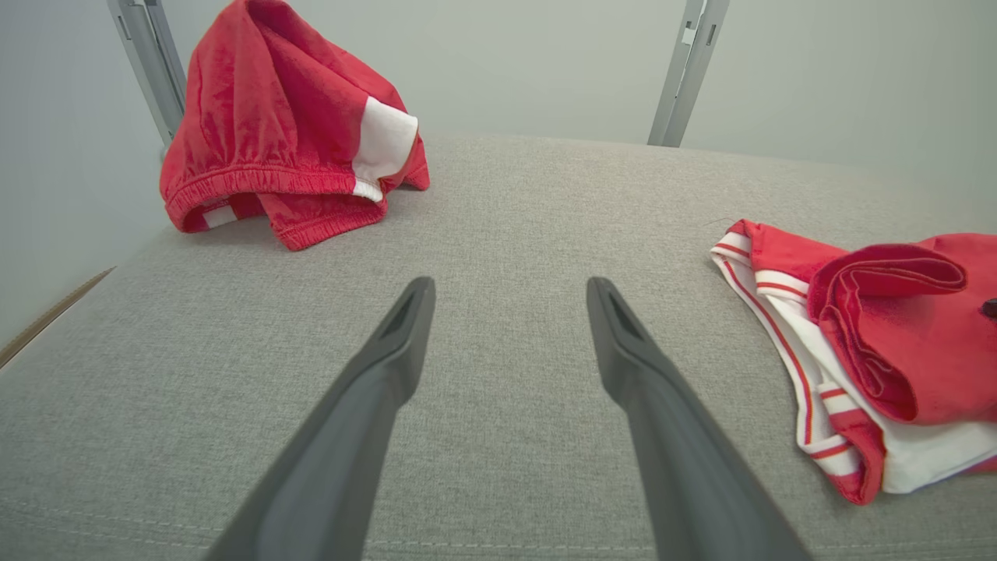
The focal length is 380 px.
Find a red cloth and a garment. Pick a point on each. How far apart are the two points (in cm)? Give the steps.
Red cloth: pixel (296, 145), depth ≈ 25.6 cm
Garment: pixel (874, 453), depth ≈ 17.5 cm
Offset in the image plane ≈ 36.6 cm
Depth offset = 25.6 - 17.5 = 8.1 cm
Total distance = √(offset in the image plane² + depth offset²) = √(36.6² + 8.1²) = 37.5 cm
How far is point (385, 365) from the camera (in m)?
0.077
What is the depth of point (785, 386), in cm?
21.5
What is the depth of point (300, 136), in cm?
26.0
